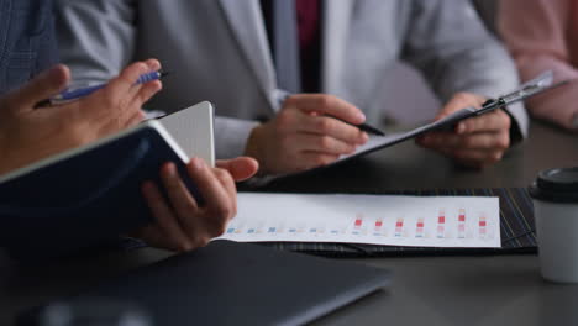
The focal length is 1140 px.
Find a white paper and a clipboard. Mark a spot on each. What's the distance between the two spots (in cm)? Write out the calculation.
White paper: at (368, 219), depth ≈ 93.5 cm
Clipboard: at (443, 122), depth ≈ 100.2 cm
Offset across the image ≈ 10.8 cm
Depth offset = 100.2 - 93.5 = 6.7 cm
Distance = sqrt(offset across the image^2 + depth offset^2) = sqrt(10.8^2 + 6.7^2) = 12.7 cm
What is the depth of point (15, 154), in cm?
82.7
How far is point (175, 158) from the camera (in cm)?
77.4
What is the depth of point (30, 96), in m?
0.785
